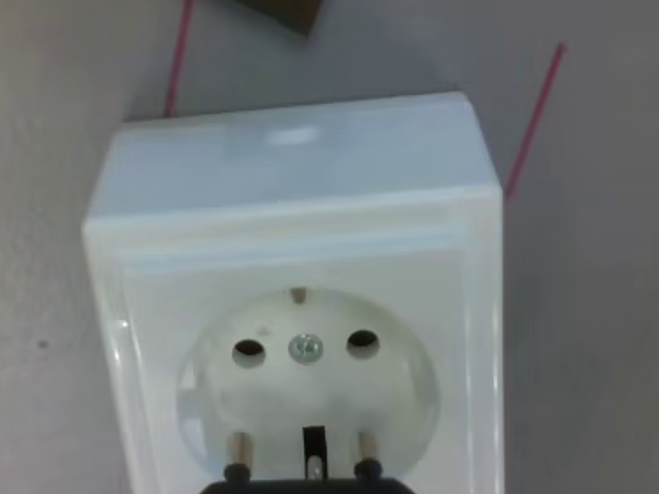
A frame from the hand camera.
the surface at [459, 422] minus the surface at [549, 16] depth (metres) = -0.027
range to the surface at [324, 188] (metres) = 0.156
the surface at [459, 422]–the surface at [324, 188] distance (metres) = 0.042
